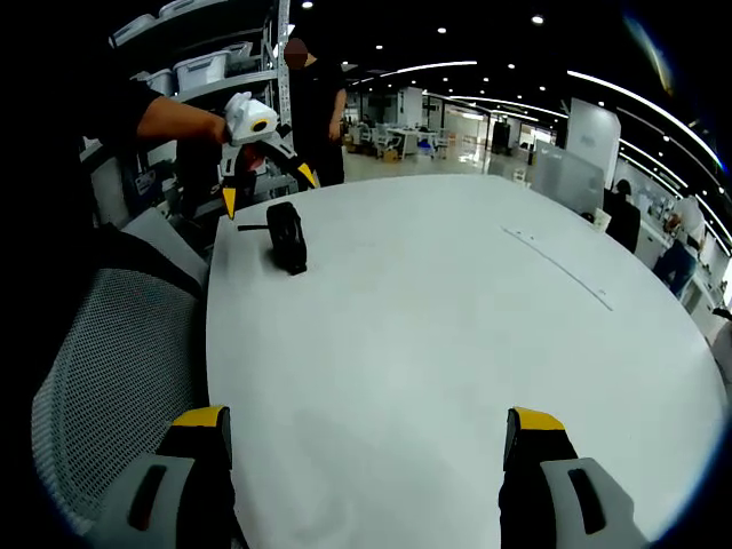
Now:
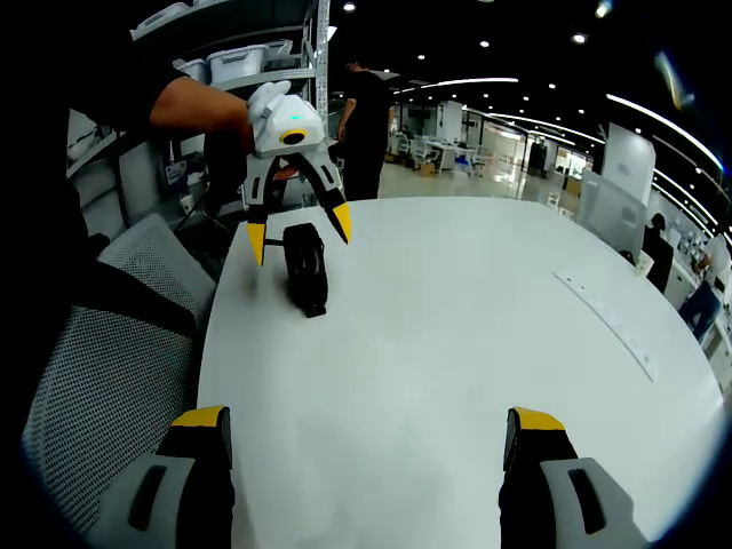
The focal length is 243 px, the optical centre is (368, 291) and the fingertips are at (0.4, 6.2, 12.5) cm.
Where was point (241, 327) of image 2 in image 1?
[235, 302]
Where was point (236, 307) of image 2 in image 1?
[227, 279]
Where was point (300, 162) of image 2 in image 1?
[265, 147]
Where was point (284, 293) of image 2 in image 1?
[269, 260]
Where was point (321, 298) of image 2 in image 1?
[302, 260]
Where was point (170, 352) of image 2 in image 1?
[174, 324]
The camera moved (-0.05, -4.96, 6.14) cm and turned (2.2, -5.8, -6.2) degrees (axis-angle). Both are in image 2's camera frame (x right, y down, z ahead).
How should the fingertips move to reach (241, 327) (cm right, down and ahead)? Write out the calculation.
Match in image 1: (235, 302)
Lens distortion: too large to triangulate
Estimated depth ≈ 26.2 cm
Right of the camera ≈ -15.2 cm
Down from the camera ≈ 4.4 cm
From the fingertips = (right, down, depth) - fingertips = (-15.2, 4.4, 26.2) - (0.4, 6.2, 12.5) = (-15.6, -1.8, 13.7) cm
Is that point where the fingertips would close? no
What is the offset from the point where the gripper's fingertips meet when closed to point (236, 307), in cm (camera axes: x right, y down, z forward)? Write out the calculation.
Match in image 1: (227, 279)
Lens distortion: too large to triangulate
Estimated depth ≈ 29.0 cm
Right of the camera ≈ -17.7 cm
Down from the camera ≈ 2.1 cm
From the fingertips = (right, down, depth) - fingertips = (-17.7, 2.1, 29.0) - (0.4, 6.2, 12.5) = (-18.1, -4.1, 16.5) cm
Is that point where the fingertips would close? no
